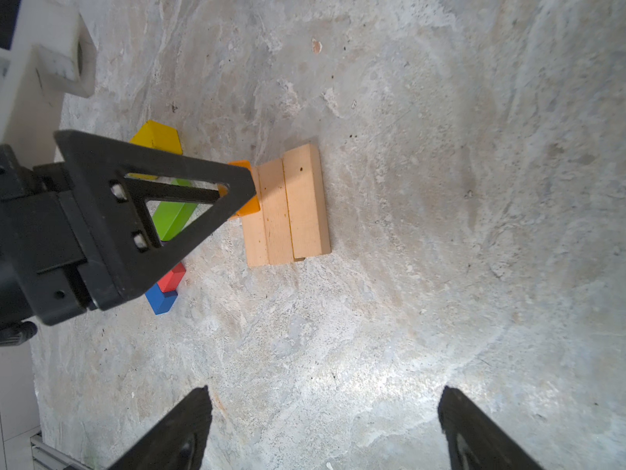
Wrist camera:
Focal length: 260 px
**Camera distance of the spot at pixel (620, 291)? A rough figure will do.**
0.12 m

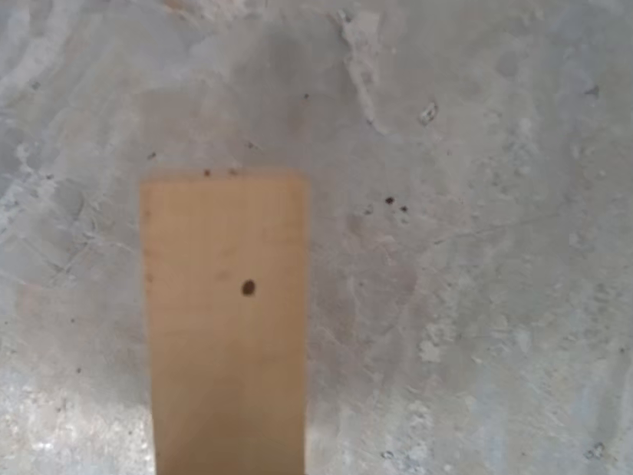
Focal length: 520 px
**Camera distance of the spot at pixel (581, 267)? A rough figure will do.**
0.14 m

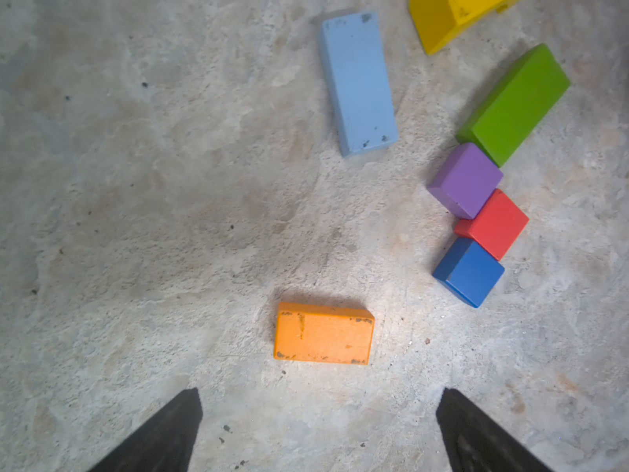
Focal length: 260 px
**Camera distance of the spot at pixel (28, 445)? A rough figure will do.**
0.15 m

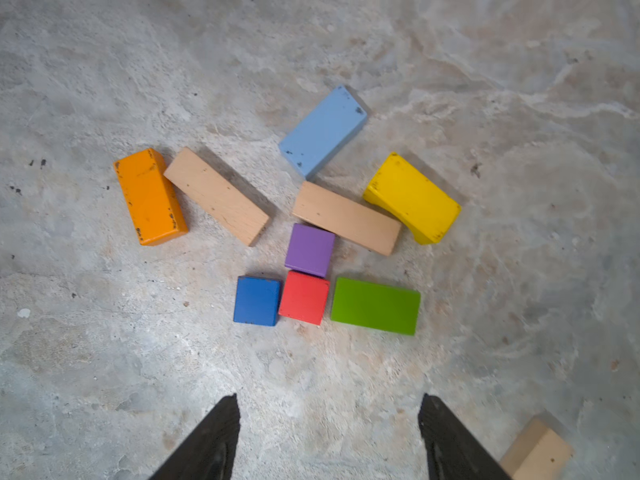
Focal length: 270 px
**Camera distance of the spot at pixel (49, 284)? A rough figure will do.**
0.20 m

